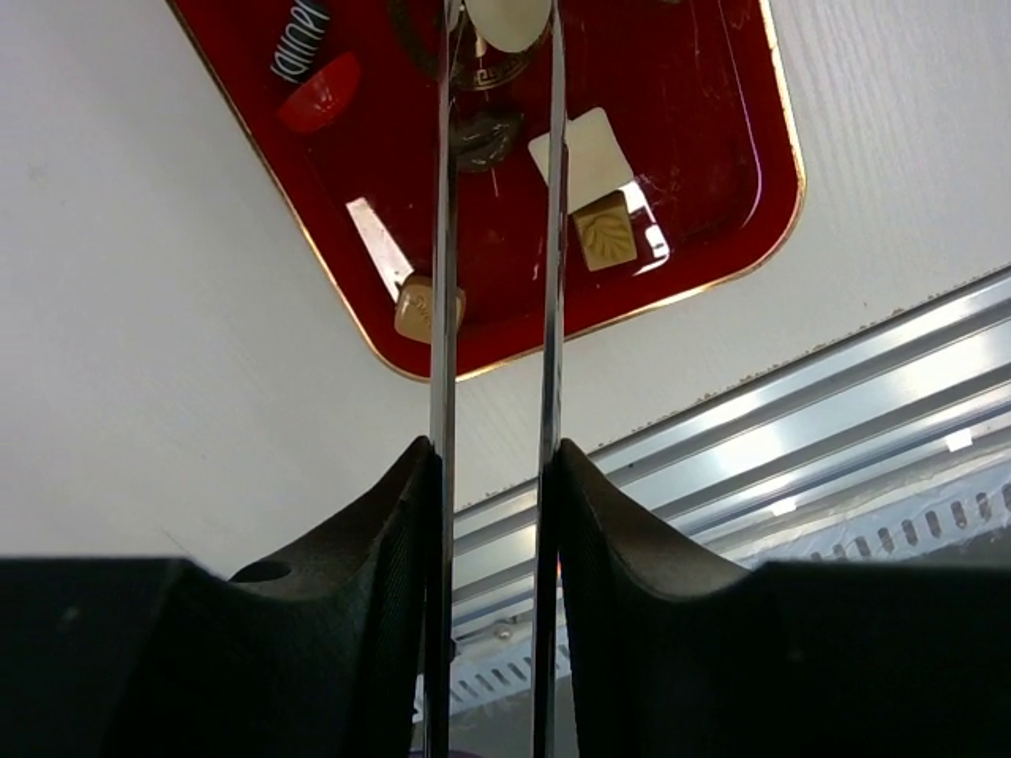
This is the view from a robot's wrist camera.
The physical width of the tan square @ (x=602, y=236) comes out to 2 cm.
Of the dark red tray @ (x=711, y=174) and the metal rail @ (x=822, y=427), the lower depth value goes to the dark red tray.
